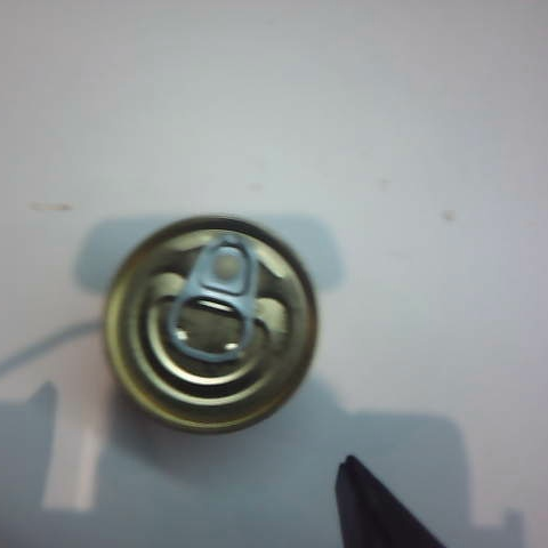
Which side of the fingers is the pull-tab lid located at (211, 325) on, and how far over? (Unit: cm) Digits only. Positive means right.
1.2
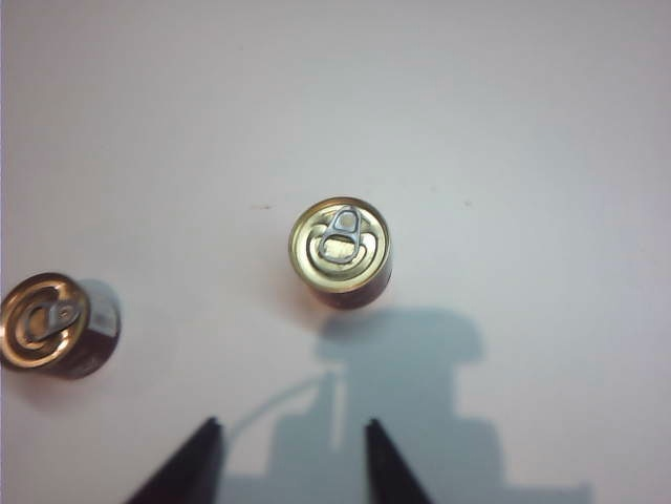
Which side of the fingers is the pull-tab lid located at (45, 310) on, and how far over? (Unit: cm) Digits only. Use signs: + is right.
-15.6
